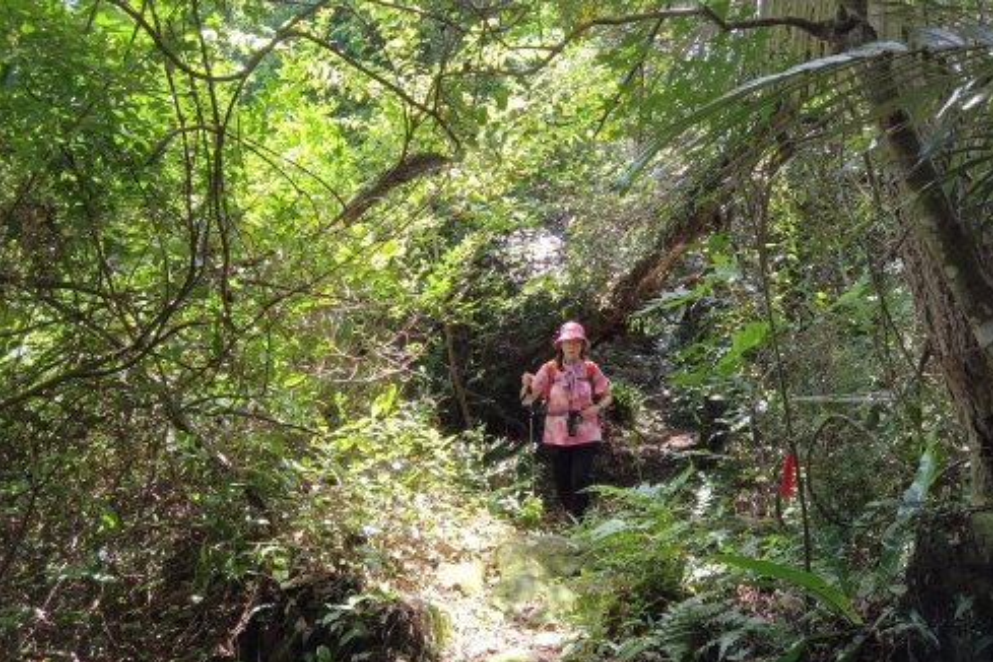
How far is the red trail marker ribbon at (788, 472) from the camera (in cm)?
389.5
